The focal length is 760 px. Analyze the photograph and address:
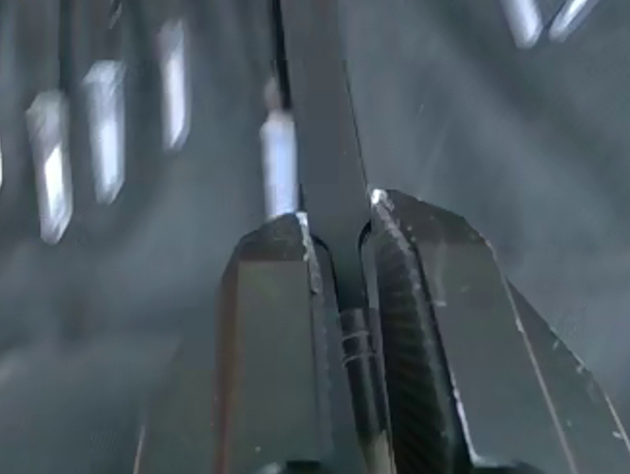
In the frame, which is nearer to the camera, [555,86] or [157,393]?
[157,393]

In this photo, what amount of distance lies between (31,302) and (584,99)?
99 millimetres

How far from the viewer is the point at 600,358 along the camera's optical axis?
111mm

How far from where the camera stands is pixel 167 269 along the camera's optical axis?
0.127 metres

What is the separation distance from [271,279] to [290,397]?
0.55 inches

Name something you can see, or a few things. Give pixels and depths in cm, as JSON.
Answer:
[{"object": "tweezers", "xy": [315, 93], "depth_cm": 11.9}]

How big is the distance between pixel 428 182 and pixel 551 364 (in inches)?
2.44

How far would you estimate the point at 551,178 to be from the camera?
0.125 meters

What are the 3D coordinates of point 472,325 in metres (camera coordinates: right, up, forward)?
(0.014, -0.008, 0.069)

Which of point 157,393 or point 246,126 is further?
point 246,126

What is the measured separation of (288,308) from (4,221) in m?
0.082

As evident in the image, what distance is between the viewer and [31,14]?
141mm

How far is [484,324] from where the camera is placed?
0.228ft

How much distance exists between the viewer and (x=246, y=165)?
0.433 ft

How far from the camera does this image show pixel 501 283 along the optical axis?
0.074 metres

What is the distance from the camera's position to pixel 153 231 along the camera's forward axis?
0.130 metres

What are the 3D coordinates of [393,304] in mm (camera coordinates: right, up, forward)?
(8, -7, 80)

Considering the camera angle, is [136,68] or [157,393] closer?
[157,393]
